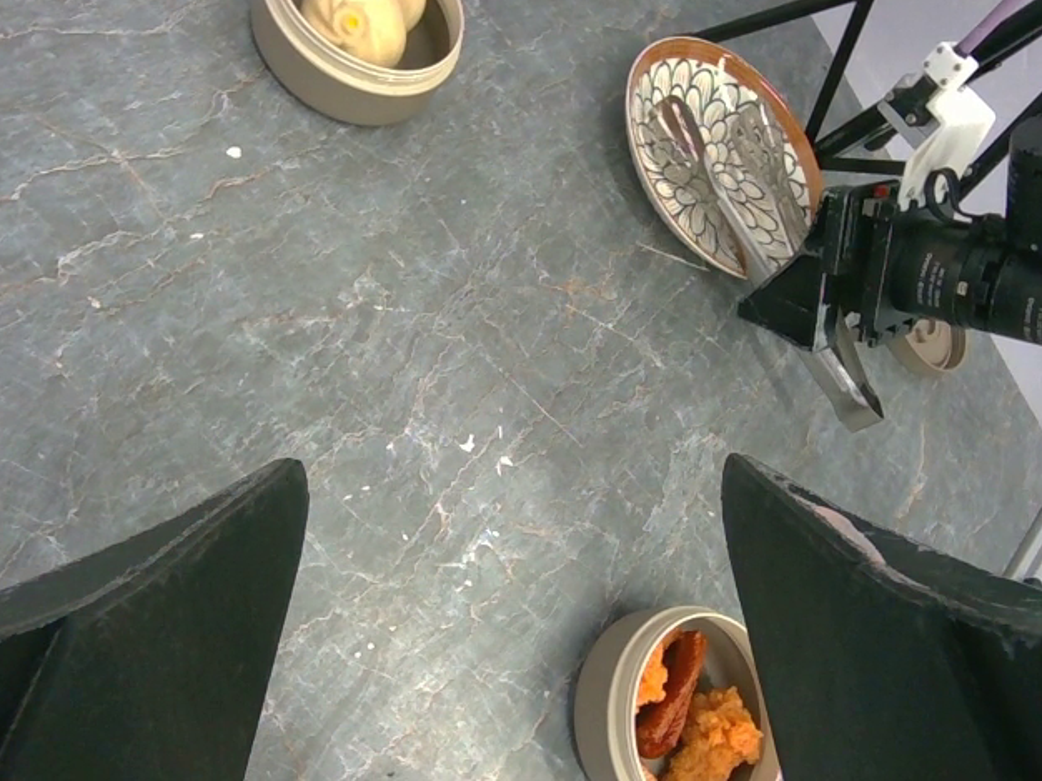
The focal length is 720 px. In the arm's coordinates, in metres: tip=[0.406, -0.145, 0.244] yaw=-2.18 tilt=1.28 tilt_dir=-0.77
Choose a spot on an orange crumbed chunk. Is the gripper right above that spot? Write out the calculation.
Orange crumbed chunk: pixel (723, 740)
Going straight down, the gripper lands at: (294, 575)
Error right in the image ~ 0.235 m
Error up in the image ~ -0.082 m
Image right, in the arm's axes = (cos(yaw), sin(yaw)) = (cos(-2.18), sin(-2.18)) = (-0.572, -0.820)
Image up, in the arm's axes = (-sin(yaw), cos(yaw)) = (0.820, -0.572)
Move = error right * image right + error up * image up = 0.235 * (-0.572, -0.820) + (-0.082) * (0.820, -0.572) = (-0.202, -0.146) m
New position = tip + move = (0.406, -0.145) + (-0.202, -0.146) = (0.204, -0.291) m
Distance to move = sqrt((-0.202)**2 + (-0.146)**2) = 0.249 m
Lined up (within 0.02 m)? 0.249 >= 0.02, so no
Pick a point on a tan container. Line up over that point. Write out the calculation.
Tan container: pixel (365, 94)
Going straight down, the gripper lands at: (294, 575)
Error right in the image ~ 0.005 m
Error up in the image ~ 0.252 m
Image right, in the arm's axes = (cos(yaw), sin(yaw)) = (cos(-2.18), sin(-2.18)) = (-0.572, -0.820)
Image up, in the arm's axes = (-sin(yaw), cos(yaw)) = (0.820, -0.572)
Move = error right * image right + error up * image up = 0.005 * (-0.572, -0.820) + 0.252 * (0.820, -0.572) = (0.204, -0.148) m
New position = tip + move = (0.406, -0.145) + (0.204, -0.148) = (0.610, -0.293) m
Distance to move = sqrt(0.204**2 + (-0.148)**2) = 0.252 m
Already lined up (within 0.02 m)? 0.252 >= 0.02, so no
